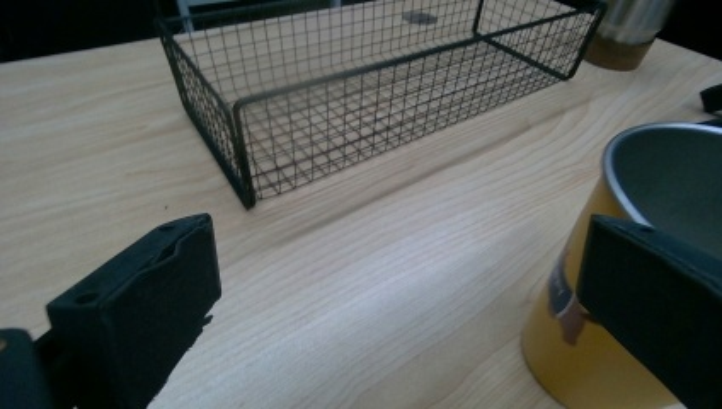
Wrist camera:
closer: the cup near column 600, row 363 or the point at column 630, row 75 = cup near column 600, row 363
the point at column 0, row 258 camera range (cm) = 21.4
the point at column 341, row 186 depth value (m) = 0.271
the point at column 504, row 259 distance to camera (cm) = 23.2
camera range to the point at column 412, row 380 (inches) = 7.1
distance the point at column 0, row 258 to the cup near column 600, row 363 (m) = 0.312
